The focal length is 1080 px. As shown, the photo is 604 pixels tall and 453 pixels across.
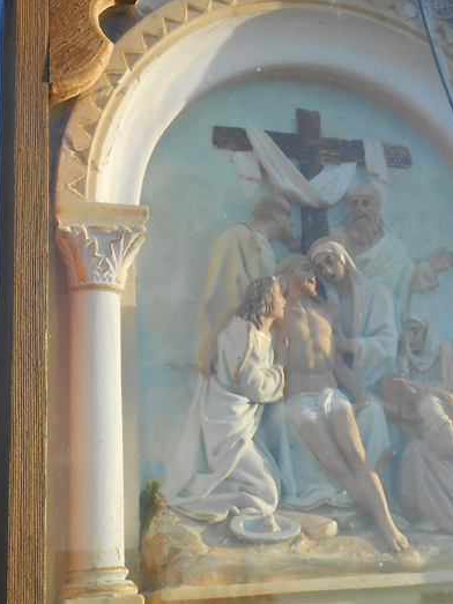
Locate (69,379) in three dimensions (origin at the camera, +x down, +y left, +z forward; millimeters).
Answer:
(256, 520, 3674)

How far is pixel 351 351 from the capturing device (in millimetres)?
4158

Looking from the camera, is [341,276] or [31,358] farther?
[341,276]

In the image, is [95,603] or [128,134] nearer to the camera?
[95,603]

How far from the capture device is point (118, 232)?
3862mm

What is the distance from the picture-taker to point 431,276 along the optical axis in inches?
172

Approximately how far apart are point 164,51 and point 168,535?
1.86 metres

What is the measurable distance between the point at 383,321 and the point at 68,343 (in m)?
1.27

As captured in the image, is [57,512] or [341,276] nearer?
[57,512]

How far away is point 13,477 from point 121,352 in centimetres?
67

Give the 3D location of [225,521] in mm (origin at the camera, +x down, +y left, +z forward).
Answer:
(747, -1, 3730)

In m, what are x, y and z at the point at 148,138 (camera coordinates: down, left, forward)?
(-0.63, 0.30, 4.12)

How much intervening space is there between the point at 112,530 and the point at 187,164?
148cm

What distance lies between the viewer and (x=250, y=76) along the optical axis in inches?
174

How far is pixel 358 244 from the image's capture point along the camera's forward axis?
14.3 ft

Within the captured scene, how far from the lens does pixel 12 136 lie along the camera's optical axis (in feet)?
12.5

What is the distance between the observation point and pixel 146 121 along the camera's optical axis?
414 cm

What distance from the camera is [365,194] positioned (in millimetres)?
4411

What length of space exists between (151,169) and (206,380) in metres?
0.85

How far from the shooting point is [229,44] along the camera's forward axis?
4.38 m

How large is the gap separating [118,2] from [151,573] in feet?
6.98
